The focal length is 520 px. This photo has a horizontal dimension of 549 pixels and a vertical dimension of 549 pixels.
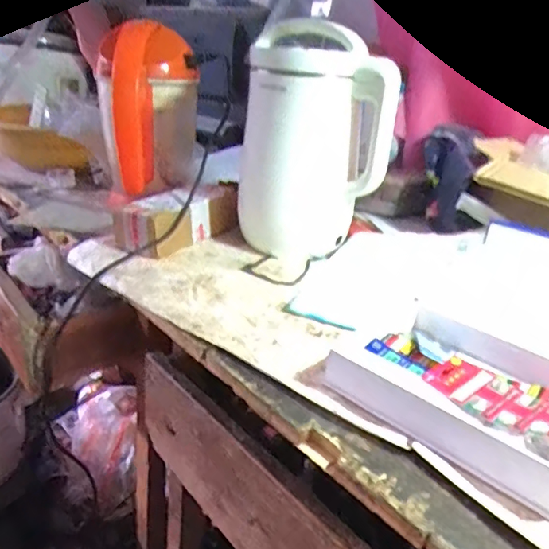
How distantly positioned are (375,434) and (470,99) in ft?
2.31

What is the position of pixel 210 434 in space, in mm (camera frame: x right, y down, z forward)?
(-65, 163, 525)

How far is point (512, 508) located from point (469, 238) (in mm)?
446

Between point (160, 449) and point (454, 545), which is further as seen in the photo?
point (160, 449)

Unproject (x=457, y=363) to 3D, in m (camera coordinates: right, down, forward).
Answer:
(0.167, 0.081, 0.471)

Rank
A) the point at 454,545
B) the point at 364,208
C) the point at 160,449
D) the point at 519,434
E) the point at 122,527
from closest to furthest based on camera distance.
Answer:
the point at 454,545 → the point at 519,434 → the point at 160,449 → the point at 364,208 → the point at 122,527

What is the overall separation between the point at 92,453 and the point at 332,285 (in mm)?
783

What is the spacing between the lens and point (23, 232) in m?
0.90

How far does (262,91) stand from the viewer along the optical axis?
65.7 cm

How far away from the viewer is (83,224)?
868 mm

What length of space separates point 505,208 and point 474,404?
385mm

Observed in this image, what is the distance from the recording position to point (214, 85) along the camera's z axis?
1.13 m

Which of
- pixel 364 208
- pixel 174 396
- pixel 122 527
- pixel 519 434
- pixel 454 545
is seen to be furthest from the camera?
pixel 122 527

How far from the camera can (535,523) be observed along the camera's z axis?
345 millimetres

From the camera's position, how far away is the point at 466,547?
1.067ft

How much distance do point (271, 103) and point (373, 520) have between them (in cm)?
49.8

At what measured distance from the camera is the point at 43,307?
0.75m

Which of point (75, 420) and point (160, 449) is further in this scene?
point (75, 420)

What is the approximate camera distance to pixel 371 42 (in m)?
1.07

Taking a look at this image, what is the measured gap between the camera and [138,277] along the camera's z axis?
64.5cm

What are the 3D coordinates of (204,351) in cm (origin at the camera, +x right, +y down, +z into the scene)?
(-7.0, 7.6, 51.2)

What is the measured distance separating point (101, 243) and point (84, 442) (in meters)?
0.62

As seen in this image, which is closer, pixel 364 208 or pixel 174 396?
pixel 174 396
